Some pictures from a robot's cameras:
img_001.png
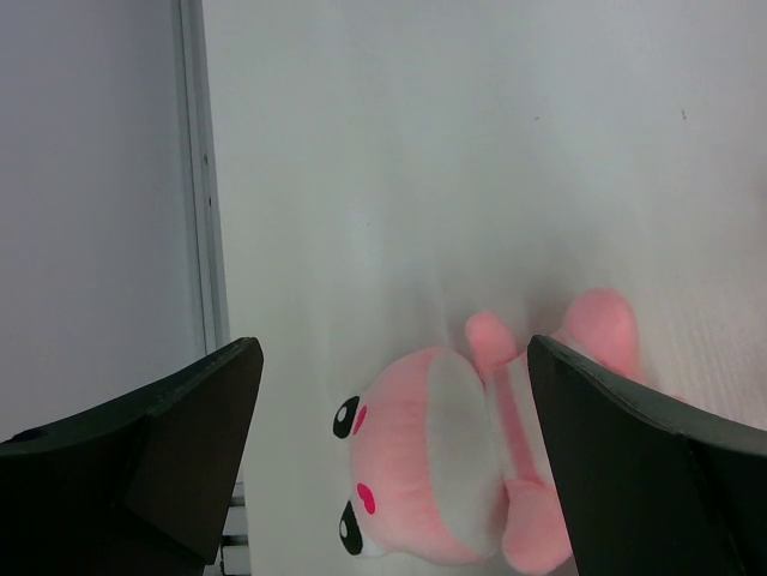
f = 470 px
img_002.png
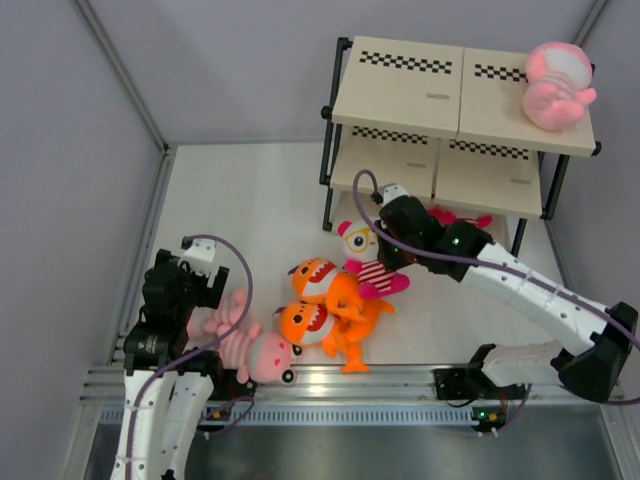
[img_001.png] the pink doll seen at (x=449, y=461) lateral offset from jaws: Right: 2.8 cm
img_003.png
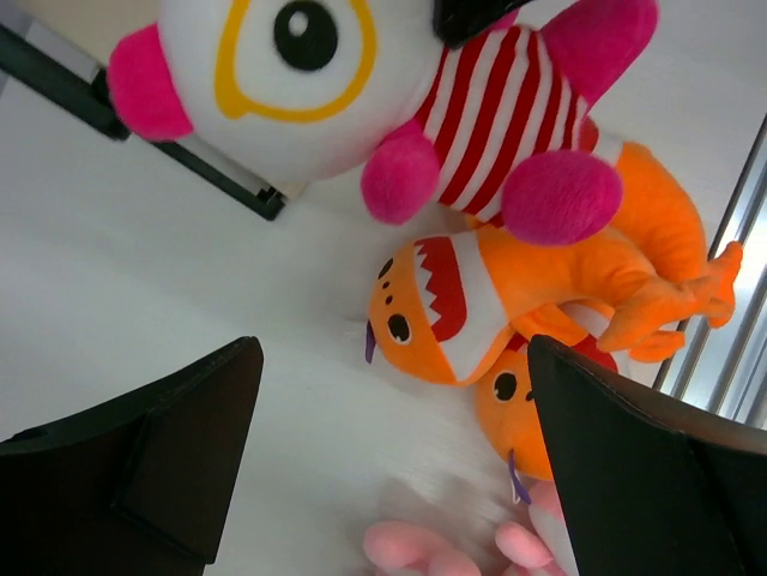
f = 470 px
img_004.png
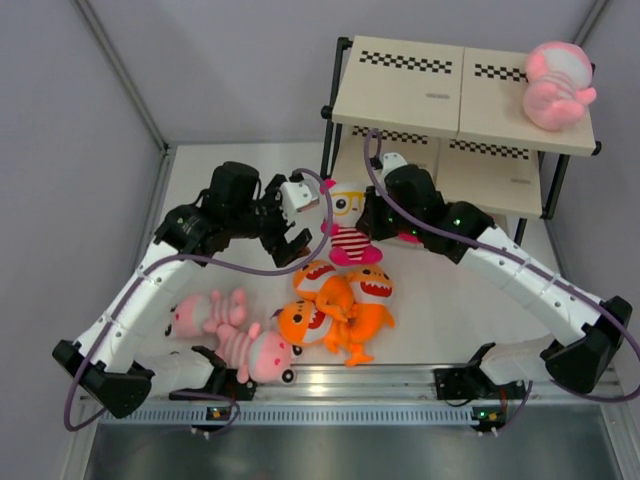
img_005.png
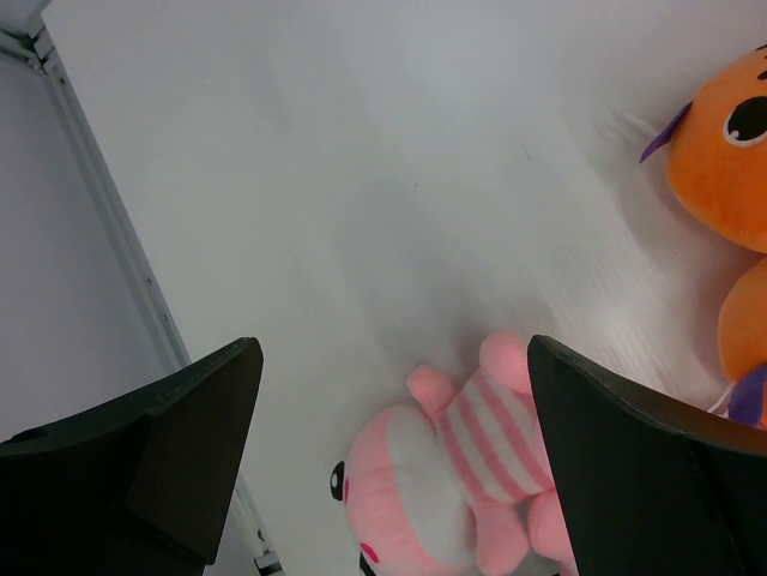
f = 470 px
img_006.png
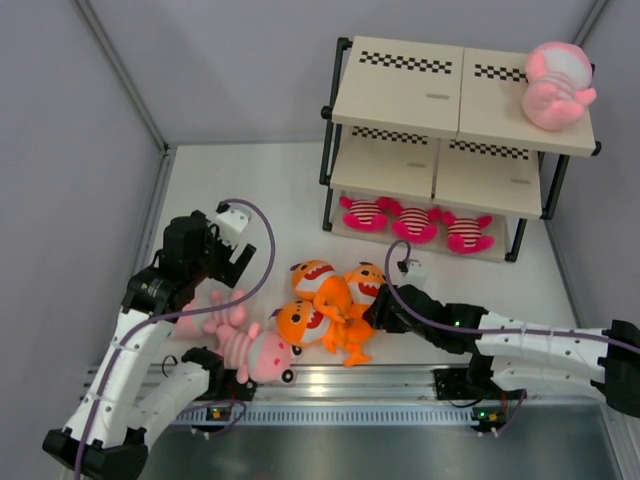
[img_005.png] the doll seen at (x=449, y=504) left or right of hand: Right
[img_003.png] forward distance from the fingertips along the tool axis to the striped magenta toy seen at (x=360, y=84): 7.1 cm
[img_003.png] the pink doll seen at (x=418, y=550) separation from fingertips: 28.4 cm
